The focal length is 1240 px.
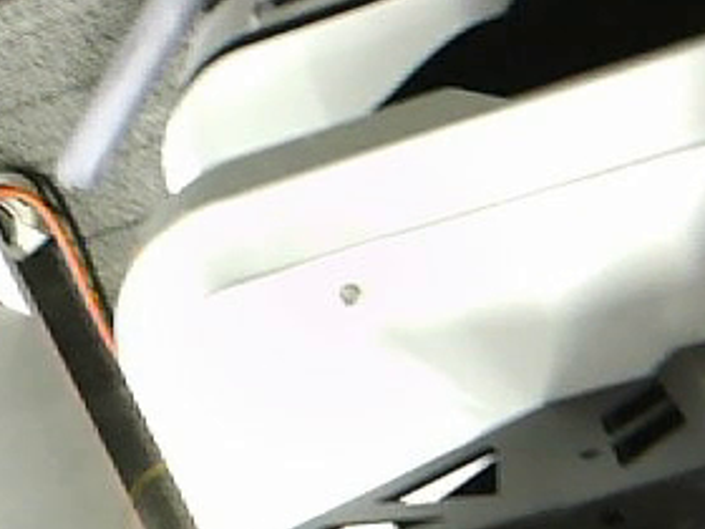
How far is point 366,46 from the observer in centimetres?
59.6

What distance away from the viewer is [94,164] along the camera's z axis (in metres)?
0.819

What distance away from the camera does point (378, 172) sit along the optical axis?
351 millimetres

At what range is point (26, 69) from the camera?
2.662ft

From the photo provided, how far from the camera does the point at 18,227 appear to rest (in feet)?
2.769

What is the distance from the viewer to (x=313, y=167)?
1.159 feet

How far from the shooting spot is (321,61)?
23.57 inches

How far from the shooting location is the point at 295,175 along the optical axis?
35.4 cm

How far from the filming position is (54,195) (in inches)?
33.63
